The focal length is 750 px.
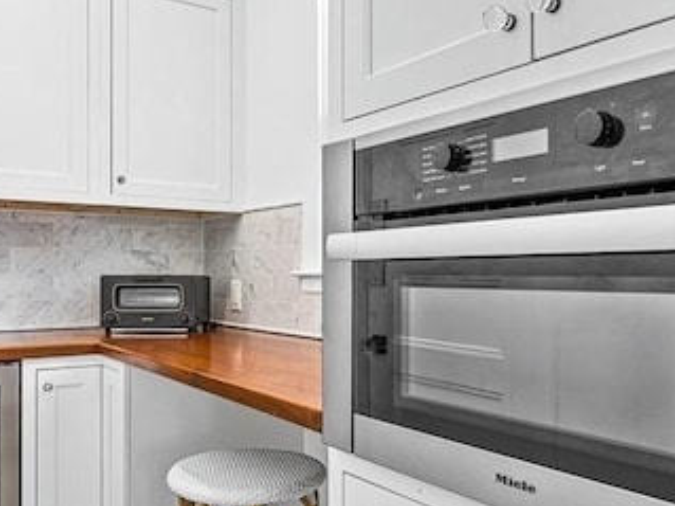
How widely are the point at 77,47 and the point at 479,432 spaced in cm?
227

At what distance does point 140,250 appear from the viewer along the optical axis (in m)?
3.14

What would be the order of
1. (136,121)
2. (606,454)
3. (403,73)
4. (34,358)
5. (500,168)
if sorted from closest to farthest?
(606,454) → (500,168) → (403,73) → (34,358) → (136,121)

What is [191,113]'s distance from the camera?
2.92m

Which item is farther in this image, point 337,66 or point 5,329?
point 5,329

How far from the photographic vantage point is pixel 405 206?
1031mm

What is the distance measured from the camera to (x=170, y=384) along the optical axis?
2324mm

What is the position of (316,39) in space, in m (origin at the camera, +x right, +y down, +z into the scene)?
(-0.07, -0.71, 2.58)

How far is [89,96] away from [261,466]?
5.06 ft

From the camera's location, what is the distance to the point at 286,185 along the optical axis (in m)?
2.73

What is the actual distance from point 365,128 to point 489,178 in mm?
313

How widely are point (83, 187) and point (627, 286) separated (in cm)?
228

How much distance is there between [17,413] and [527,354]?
1.92 metres

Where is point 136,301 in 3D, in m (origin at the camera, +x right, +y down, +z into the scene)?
(-0.74, 0.18, 2.79)

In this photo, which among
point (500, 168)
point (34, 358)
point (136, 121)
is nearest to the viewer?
point (500, 168)

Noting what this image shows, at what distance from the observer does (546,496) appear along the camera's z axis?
79 cm

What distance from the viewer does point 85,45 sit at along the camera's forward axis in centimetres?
269

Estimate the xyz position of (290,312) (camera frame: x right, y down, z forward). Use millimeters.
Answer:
(-164, 213, 2677)

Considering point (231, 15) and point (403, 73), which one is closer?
point (403, 73)

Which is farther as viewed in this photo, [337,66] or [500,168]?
[337,66]

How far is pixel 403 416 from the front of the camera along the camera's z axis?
102 cm

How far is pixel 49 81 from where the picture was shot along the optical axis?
263 centimetres

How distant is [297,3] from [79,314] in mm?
1447
